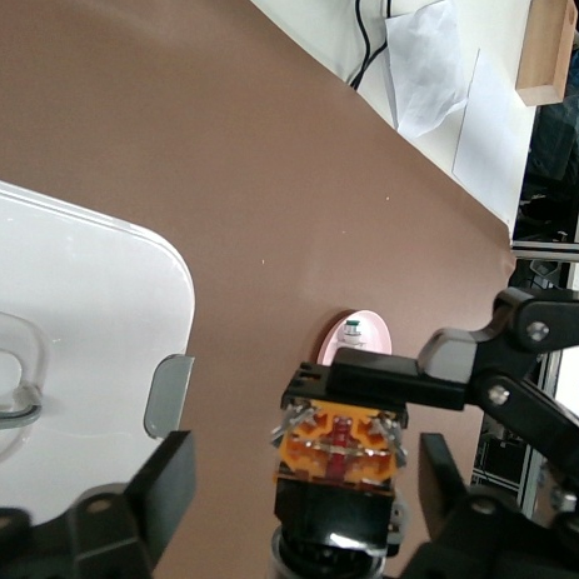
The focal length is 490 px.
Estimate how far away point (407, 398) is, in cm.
14.7
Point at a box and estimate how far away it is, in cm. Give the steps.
Location: (553, 13)
Edge pixels: (523, 44), (571, 52)
Size in the image = √((571 − 523)² + (52 − 44)²) = 49 px
True size ≈ 12.4 cm
Depth = focal length × true size ÷ size in the image = 490 × 12.4 ÷ 49 = 124.0 cm
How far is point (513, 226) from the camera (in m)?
1.297
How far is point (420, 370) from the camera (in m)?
0.148
